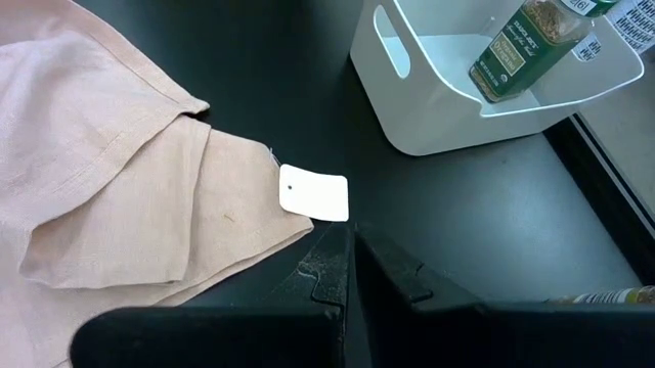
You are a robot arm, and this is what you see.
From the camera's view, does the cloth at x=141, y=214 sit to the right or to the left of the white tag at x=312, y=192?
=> left
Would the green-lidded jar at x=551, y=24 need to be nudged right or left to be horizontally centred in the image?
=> left
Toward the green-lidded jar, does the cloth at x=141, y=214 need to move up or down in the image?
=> up
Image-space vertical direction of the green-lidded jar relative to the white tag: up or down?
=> up
